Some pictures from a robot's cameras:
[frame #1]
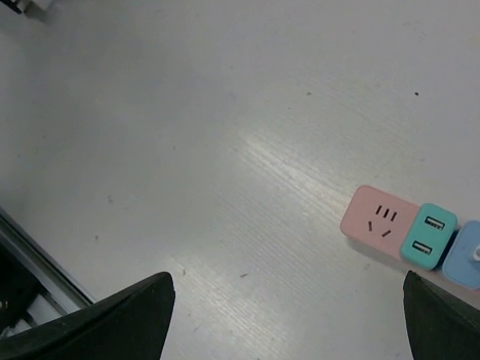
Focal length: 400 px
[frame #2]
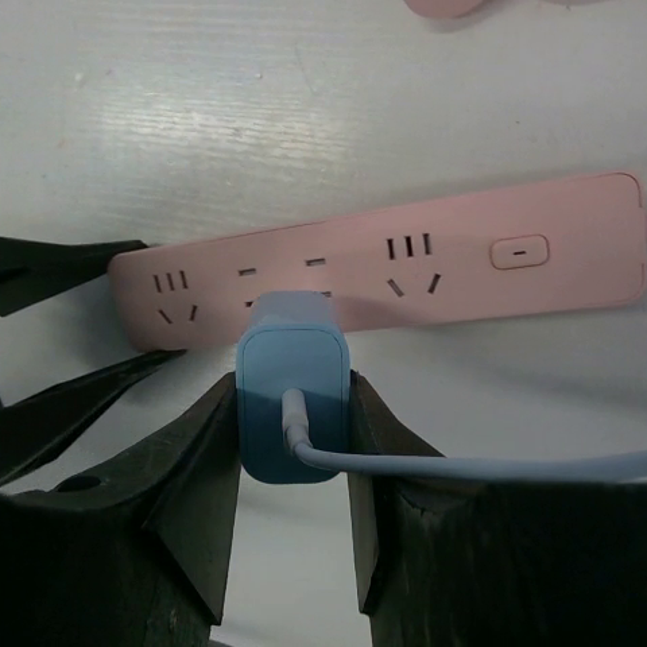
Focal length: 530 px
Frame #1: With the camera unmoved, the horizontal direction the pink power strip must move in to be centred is left.
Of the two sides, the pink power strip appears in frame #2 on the right.
